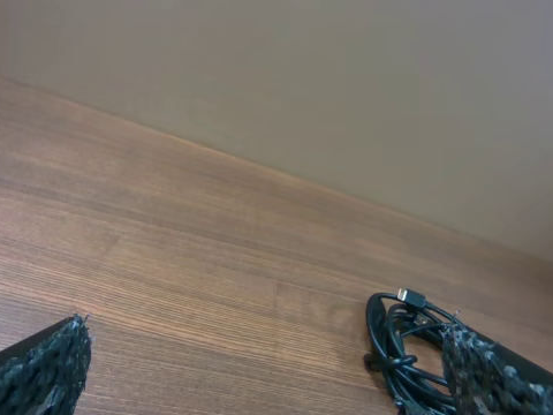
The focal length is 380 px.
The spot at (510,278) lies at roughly 615 millimetres from the camera.
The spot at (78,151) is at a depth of 456 millimetres.
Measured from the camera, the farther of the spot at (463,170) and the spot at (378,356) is the spot at (463,170).
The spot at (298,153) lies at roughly 623 millimetres from the camera.
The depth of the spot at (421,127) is 605 millimetres.
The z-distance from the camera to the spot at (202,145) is 598 millimetres.
